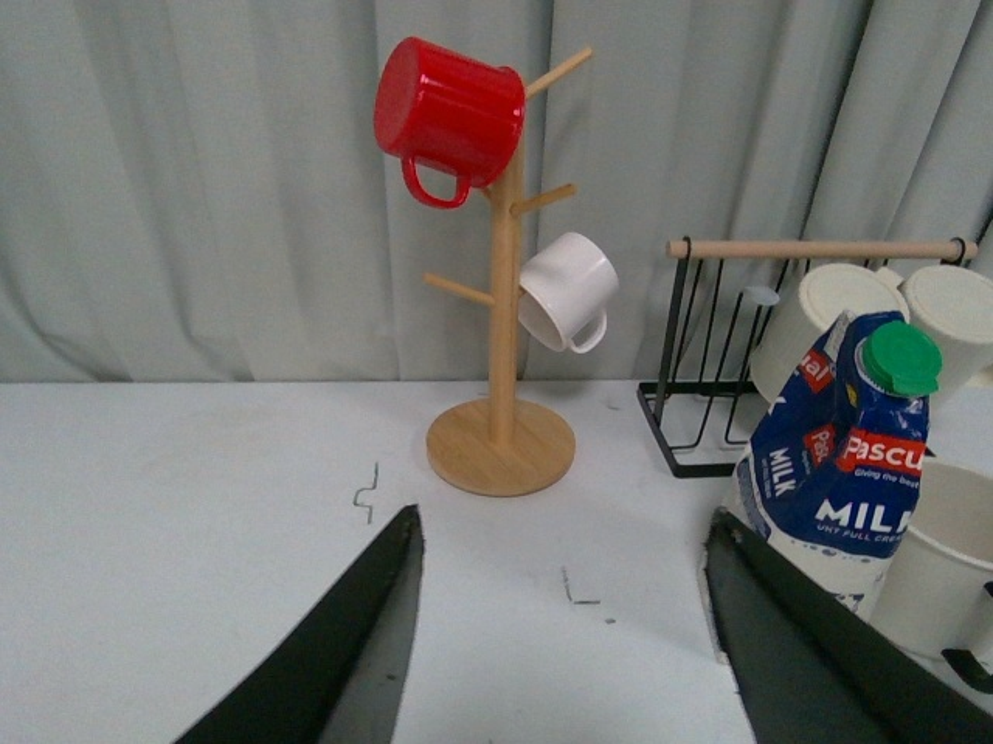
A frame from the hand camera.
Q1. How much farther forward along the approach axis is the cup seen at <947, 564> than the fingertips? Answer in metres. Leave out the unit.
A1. 0.154

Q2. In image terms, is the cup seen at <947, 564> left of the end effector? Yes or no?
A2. no

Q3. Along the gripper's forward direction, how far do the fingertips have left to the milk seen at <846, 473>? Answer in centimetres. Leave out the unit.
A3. 13.2

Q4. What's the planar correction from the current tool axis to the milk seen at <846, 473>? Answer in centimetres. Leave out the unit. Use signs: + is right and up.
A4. +14.2, -9.8

